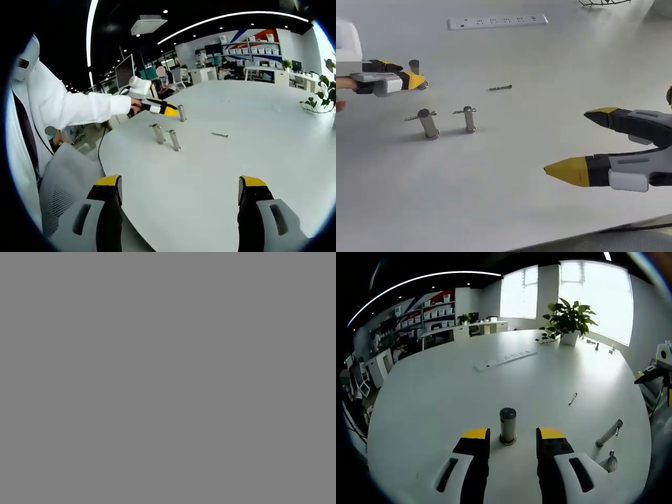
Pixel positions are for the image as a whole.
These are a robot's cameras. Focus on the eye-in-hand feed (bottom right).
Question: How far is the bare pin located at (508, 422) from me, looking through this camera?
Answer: It's 0.120 m away.

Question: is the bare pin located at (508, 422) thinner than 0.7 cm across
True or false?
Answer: False.

